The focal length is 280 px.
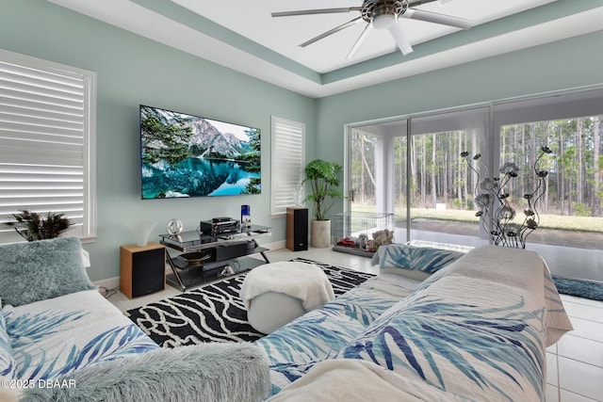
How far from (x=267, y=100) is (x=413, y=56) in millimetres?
2251

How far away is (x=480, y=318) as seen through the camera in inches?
29.3

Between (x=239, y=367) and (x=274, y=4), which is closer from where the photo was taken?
(x=239, y=367)

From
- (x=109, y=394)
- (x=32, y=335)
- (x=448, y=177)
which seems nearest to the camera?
(x=109, y=394)

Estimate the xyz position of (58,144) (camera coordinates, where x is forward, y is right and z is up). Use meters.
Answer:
(2.62, -2.30, 0.53)

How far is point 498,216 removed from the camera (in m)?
3.52

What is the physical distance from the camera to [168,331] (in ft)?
7.04

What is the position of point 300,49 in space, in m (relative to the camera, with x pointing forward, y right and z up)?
(3.84, -0.02, 2.10)

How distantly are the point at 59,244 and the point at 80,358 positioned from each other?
1054mm

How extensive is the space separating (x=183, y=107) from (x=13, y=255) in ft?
7.86

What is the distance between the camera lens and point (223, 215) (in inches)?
158

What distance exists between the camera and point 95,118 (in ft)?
9.24

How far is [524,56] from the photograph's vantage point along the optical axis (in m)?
3.43

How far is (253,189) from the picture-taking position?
422cm

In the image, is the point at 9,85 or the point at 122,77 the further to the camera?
the point at 122,77

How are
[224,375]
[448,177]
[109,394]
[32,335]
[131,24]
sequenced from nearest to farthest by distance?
[109,394] → [224,375] → [32,335] → [131,24] → [448,177]

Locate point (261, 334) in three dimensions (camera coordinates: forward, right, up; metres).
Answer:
(2.11, -0.30, -1.02)

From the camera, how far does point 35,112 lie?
249 cm

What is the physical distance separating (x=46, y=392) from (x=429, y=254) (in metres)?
2.12

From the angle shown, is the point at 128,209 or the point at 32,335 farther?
the point at 128,209

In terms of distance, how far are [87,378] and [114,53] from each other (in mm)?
3473

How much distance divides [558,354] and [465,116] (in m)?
3.09

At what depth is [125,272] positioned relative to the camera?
113 inches
